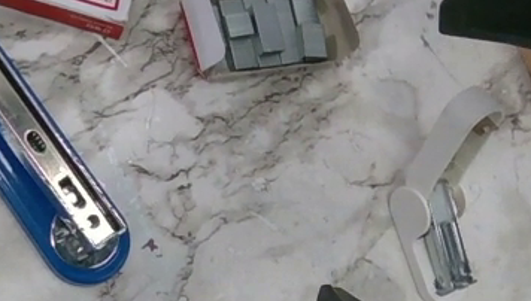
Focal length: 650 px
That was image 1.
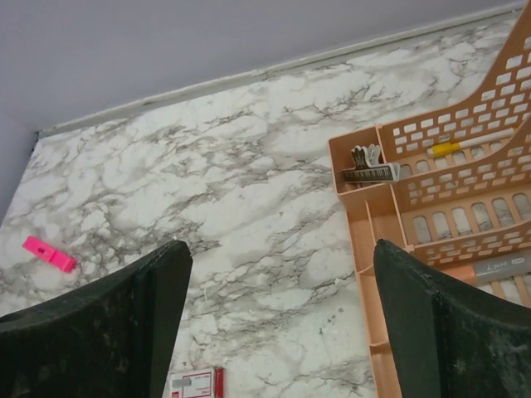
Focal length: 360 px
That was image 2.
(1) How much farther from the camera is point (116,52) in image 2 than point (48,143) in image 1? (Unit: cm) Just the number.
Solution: 47.5
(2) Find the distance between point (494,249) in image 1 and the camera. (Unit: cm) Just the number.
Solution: 36.6
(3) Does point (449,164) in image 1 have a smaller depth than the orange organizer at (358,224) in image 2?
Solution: Yes.
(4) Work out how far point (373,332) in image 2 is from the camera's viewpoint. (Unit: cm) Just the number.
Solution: 39.0
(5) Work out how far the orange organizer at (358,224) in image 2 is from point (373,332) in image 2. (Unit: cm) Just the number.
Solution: 13.6
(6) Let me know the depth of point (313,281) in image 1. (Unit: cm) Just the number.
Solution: 31.1
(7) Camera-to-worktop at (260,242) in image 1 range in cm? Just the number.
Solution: 30.3
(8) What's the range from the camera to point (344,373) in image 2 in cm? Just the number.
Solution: 40.4
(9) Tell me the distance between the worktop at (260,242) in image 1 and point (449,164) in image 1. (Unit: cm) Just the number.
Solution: 11.2
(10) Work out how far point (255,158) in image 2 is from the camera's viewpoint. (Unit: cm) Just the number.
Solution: 60.5
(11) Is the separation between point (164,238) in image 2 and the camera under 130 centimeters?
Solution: Yes.
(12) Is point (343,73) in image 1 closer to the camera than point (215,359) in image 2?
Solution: Yes.
